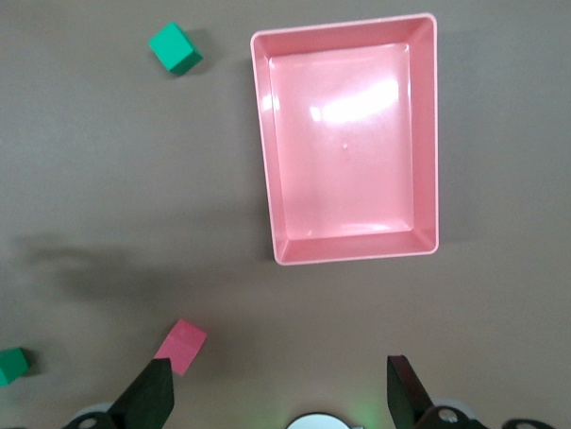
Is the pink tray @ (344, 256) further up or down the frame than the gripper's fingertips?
Up.

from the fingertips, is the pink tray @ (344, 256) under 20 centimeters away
Nope.

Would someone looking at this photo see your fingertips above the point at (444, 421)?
Yep.

